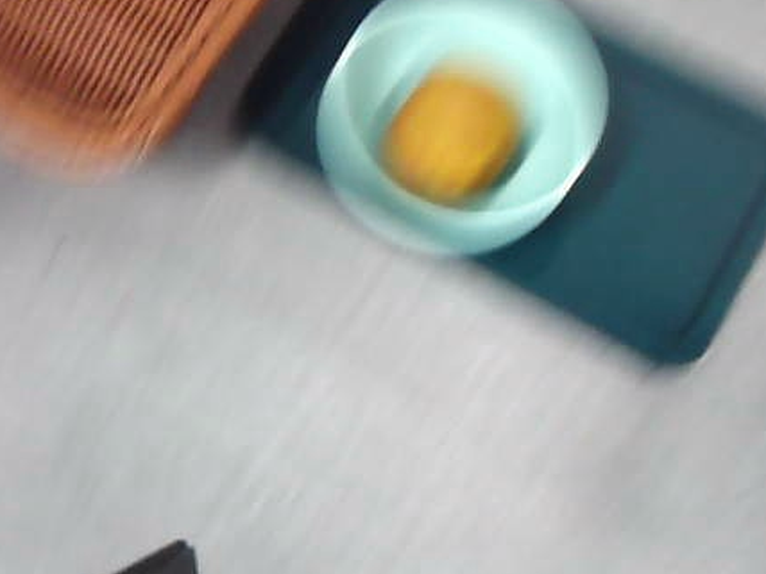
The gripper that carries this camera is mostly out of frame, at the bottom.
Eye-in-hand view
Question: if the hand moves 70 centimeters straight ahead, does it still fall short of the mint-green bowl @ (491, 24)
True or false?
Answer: false

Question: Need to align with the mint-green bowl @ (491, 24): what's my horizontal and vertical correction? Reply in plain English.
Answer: You point straight at the mint-green bowl @ (491, 24) after moving 0.1 centimeters to the left and 8.7 centimeters up.

